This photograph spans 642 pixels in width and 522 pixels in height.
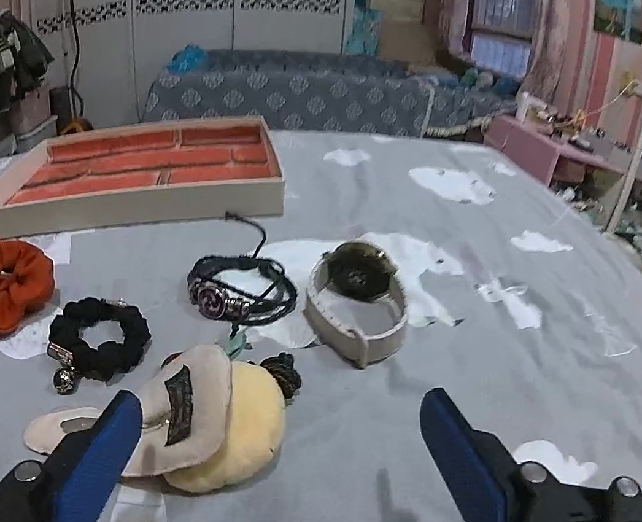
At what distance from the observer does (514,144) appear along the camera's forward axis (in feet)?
5.392

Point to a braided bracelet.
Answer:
[242, 289]

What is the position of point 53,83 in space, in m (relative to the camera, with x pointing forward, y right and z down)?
(2.636, -2.445, -1.770)

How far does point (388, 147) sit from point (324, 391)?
0.422m

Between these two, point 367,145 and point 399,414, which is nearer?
point 399,414

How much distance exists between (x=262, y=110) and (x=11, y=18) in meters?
1.954

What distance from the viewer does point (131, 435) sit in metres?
0.091

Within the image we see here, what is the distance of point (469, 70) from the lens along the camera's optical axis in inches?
108.39

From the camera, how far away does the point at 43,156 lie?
0.433m

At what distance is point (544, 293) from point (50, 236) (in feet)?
1.420

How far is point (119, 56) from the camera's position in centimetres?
275.9

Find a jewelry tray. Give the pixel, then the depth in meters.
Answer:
(131, 212), 0.299 meters

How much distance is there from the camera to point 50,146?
43.9 cm

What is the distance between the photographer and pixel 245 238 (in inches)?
11.90

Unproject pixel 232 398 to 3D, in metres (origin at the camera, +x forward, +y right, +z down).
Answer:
(0.127, -0.031, 0.049)

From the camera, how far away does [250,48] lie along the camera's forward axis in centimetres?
307.6

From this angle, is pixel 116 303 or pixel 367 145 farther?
pixel 367 145

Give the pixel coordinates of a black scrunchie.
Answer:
(100,338)

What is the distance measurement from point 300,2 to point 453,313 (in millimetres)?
3618

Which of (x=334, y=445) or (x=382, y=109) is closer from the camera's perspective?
(x=334, y=445)

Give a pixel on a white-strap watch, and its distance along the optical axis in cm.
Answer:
(358,295), 24.9 cm
